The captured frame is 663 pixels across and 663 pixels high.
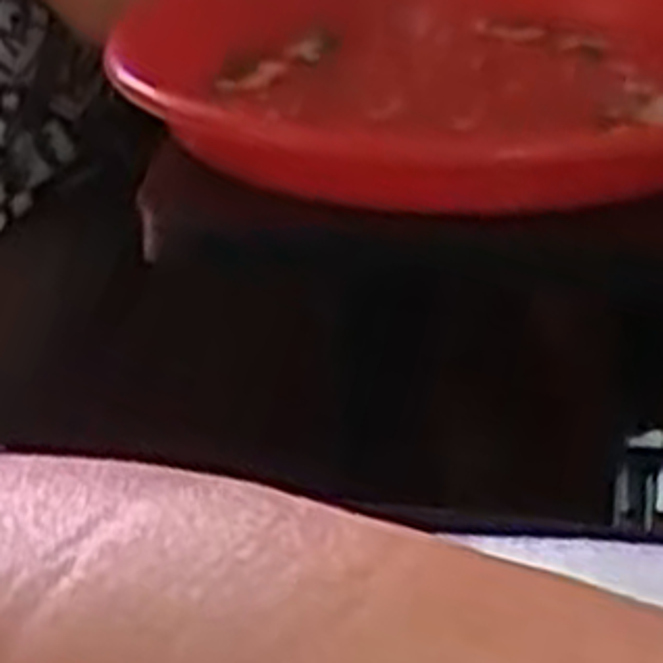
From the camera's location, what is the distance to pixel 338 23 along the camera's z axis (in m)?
0.641

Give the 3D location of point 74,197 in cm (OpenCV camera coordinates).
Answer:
(-13.1, -6.9, 84.1)

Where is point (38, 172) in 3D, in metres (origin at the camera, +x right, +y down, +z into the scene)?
(-0.145, -0.080, 0.822)

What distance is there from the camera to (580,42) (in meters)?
0.619

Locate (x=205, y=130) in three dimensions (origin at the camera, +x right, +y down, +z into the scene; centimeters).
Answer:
(-3.9, -6.2, 50.9)

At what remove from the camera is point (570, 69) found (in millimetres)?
618

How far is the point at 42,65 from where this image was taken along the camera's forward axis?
778mm

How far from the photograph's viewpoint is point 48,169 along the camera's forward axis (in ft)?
2.710

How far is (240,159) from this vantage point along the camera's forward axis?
50.6 cm

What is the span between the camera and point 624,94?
1.913 feet

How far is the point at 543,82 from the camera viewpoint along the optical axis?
622mm

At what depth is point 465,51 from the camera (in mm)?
639
